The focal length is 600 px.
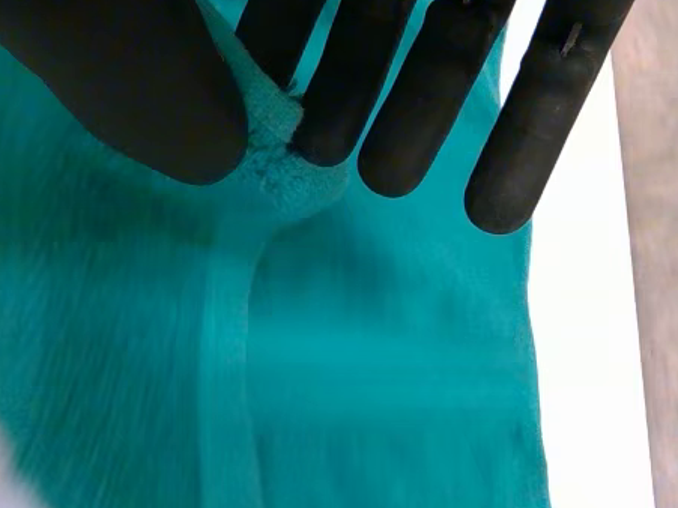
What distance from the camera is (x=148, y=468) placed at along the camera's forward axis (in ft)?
0.51

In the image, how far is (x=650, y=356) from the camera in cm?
51.2

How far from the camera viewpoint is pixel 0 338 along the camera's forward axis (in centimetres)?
13.4

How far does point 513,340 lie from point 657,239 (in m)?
0.29

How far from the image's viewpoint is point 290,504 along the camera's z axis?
7.58 inches

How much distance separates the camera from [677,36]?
1.818ft

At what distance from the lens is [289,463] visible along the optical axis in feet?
0.64

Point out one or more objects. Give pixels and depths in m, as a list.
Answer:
- towel (335,370): 0.216 m

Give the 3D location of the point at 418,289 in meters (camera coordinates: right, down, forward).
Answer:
(0.034, 0.015, 0.260)

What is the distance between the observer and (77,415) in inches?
5.71

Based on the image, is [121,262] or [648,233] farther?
[648,233]

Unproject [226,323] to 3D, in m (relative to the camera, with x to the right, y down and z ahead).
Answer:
(-0.034, 0.021, 0.180)

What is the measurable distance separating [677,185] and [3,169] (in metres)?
0.54

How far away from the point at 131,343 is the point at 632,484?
16.58 inches

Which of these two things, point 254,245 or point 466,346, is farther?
point 466,346

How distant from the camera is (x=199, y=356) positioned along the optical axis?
0.17 m

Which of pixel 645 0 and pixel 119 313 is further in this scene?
pixel 645 0
